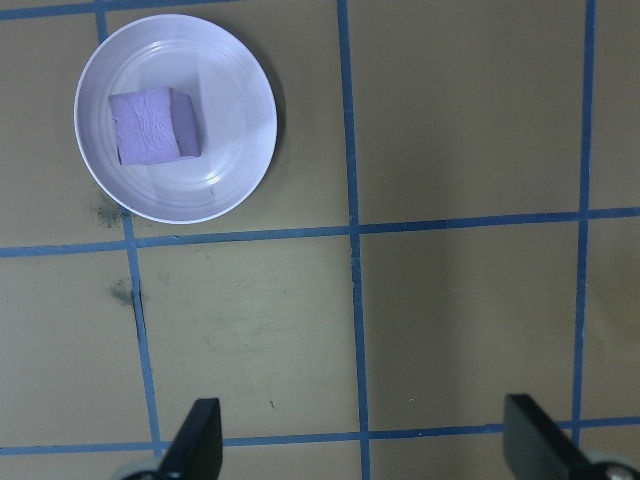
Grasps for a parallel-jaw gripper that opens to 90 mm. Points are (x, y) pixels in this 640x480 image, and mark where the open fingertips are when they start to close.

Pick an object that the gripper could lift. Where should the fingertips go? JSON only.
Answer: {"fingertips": [[112, 128], [202, 124]]}

